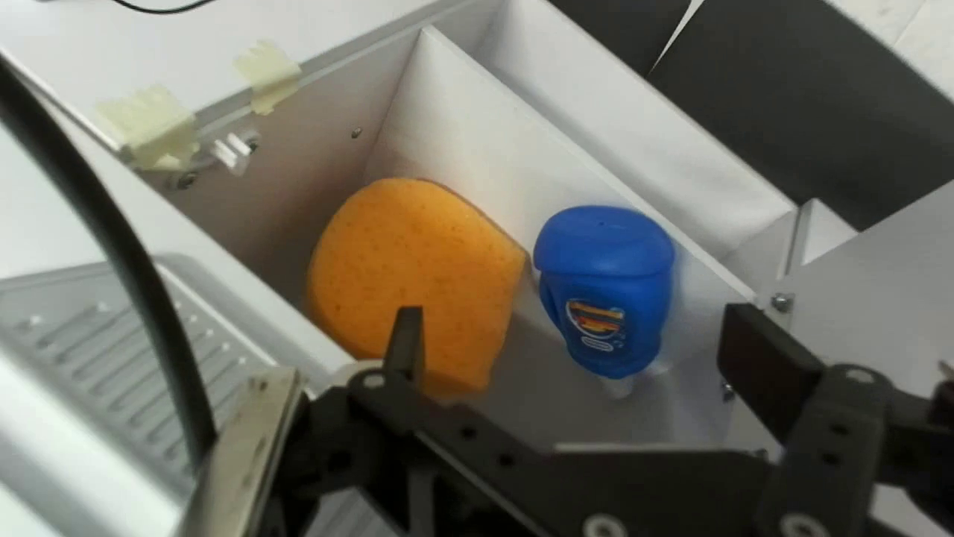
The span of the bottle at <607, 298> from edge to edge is 7 cm.
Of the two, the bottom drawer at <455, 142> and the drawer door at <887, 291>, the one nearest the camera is the drawer door.
